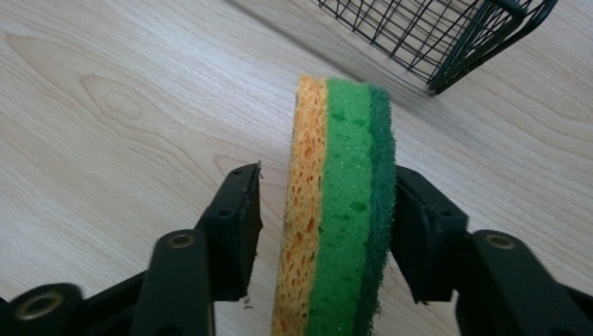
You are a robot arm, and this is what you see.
Operator: How far back from the lens is the spot at [438, 143]?
Robot: Around 17.5 cm
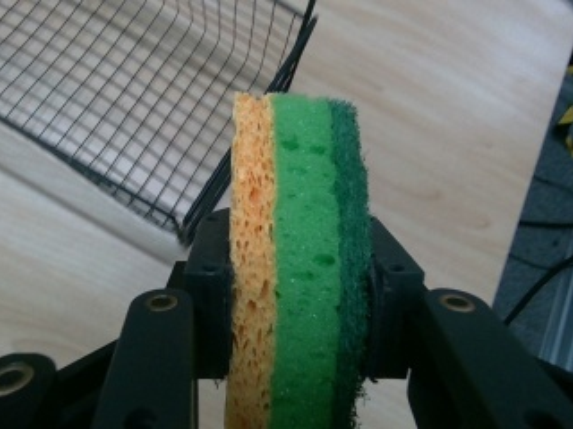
Operator: How far back from the lens is the sponge at [301, 260]?
Robot: Around 7.5 cm
